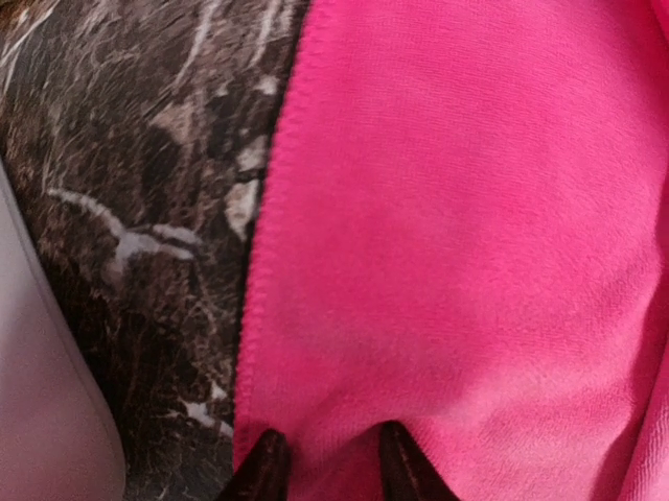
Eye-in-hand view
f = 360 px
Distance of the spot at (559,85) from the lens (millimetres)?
Around 77 mm
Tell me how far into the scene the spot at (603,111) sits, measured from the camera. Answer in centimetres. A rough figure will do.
Around 7 cm
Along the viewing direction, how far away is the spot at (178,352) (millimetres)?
Around 101 mm
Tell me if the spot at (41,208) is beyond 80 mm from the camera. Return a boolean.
True
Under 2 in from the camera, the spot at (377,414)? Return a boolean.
False
